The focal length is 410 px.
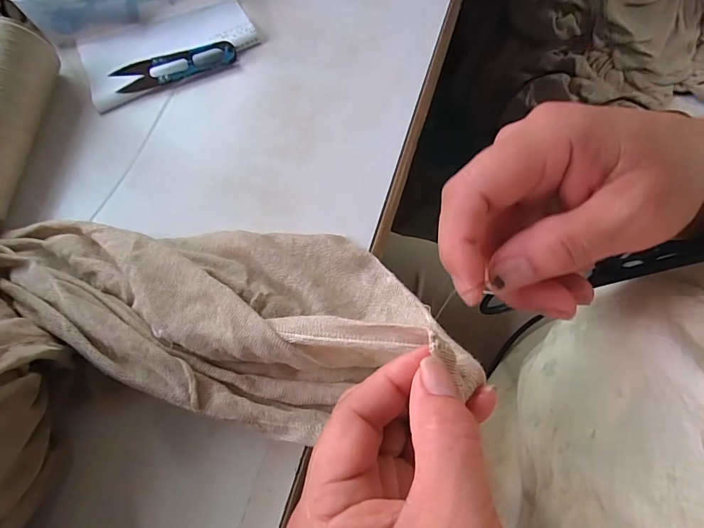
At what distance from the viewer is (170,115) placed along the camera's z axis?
1.093ft

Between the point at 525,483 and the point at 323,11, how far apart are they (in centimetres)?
38.4

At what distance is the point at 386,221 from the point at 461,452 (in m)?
0.189

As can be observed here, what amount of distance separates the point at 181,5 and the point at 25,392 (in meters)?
0.349

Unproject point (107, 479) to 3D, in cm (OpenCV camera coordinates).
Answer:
(-14.4, 12.7, 24.1)

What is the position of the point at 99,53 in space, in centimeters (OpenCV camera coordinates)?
(-22.6, -18.8, 36.5)

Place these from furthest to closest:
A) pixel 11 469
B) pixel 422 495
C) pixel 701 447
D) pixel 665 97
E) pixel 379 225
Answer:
1. pixel 665 97
2. pixel 379 225
3. pixel 11 469
4. pixel 701 447
5. pixel 422 495

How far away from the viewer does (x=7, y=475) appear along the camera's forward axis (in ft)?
0.683

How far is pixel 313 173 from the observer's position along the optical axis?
0.304 m

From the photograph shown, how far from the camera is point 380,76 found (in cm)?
33.4

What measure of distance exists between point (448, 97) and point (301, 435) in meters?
0.844

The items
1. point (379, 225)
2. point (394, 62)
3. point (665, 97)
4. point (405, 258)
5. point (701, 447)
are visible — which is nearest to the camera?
point (701, 447)

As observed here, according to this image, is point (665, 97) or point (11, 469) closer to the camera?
point (11, 469)

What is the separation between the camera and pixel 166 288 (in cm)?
23.6

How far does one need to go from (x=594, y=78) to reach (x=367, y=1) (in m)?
0.437

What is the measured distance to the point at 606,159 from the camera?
14.5cm

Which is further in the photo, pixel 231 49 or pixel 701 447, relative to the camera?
pixel 231 49

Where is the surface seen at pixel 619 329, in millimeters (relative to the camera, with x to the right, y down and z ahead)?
(126, 31, 193)

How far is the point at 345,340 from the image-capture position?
188 mm

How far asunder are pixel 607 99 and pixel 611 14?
12.3 centimetres

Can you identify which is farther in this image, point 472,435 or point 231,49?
point 231,49

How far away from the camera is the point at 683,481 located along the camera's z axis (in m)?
0.146

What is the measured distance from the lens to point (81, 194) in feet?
1.043
